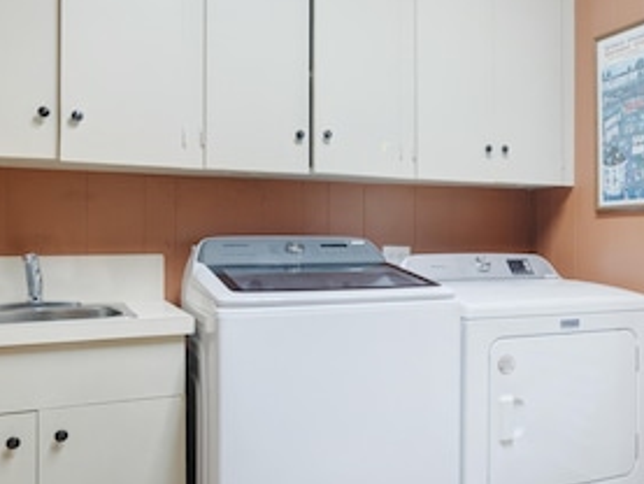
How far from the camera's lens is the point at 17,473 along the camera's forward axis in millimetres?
1956

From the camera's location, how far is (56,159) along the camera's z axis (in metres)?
2.20

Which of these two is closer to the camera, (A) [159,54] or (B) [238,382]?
(B) [238,382]

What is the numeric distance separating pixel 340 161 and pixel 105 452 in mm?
1113

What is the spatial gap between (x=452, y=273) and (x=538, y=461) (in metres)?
0.85

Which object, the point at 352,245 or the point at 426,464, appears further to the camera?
the point at 352,245

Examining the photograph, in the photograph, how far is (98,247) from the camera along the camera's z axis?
2.52 metres

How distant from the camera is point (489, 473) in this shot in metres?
2.08

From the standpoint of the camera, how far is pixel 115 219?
254cm

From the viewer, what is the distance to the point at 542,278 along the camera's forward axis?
2.81 m

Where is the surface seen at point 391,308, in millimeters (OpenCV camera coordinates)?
(205, 188, 2023)

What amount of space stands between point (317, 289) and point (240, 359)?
282 millimetres

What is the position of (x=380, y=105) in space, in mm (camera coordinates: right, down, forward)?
(211, -468, 2480)

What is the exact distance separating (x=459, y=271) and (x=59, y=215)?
1.39 metres

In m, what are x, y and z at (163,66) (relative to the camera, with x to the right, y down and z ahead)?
(-0.44, -0.52, 2.26)

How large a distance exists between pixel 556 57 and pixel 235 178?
4.38ft

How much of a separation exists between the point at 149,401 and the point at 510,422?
103cm

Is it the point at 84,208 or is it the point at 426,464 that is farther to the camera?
the point at 84,208

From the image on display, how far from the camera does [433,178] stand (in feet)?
8.46

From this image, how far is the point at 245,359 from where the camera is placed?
74.2 inches

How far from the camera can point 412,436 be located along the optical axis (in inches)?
79.9
